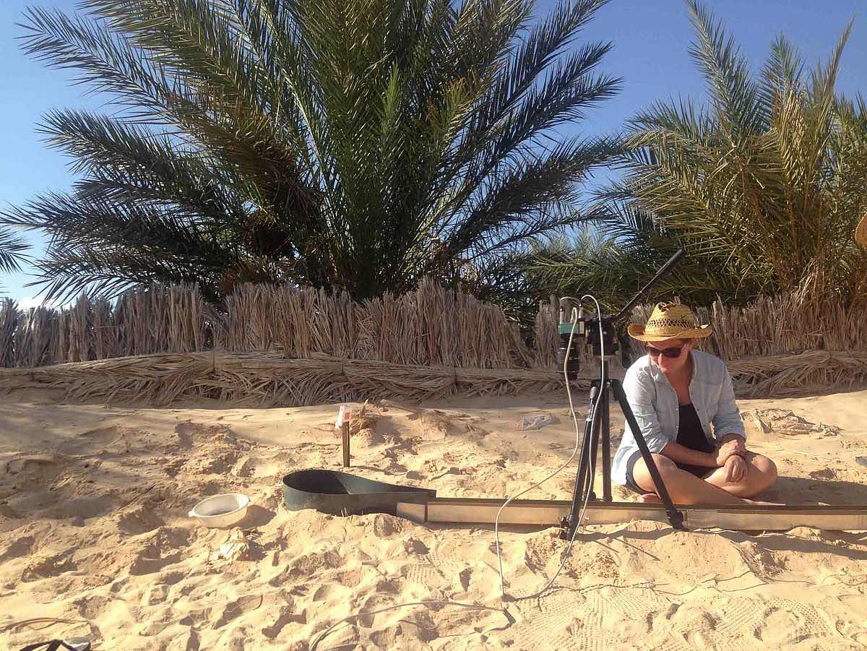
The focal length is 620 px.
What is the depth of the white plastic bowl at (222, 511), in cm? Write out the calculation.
Edge pixels: (188, 513), (248, 508)
Real size: about 27.1 cm
Size in pixels = sqrt((248 - 188)^2 + (513 - 508)^2) = 60 px
Distance = focal length * real size / size in pixels = 620 * 27.1 / 60 = 280.0 cm
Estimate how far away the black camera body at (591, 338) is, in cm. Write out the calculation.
Edge pixels: (577, 321), (576, 380)
Real size: about 23.3 cm
Size in pixels = sqrt((577 - 576)^2 + (380 - 321)^2) = 59 px
Distance = focal length * real size / size in pixels = 620 * 23.3 / 59 = 244.8 cm
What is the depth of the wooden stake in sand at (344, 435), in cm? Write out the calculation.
Edge pixels: (345, 404), (343, 467)
Real size: about 33.9 cm
Size in pixels = sqrt((345 - 343)^2 + (467 - 404)^2) = 63 px
Distance = focal length * real size / size in pixels = 620 * 33.9 / 63 = 333.6 cm
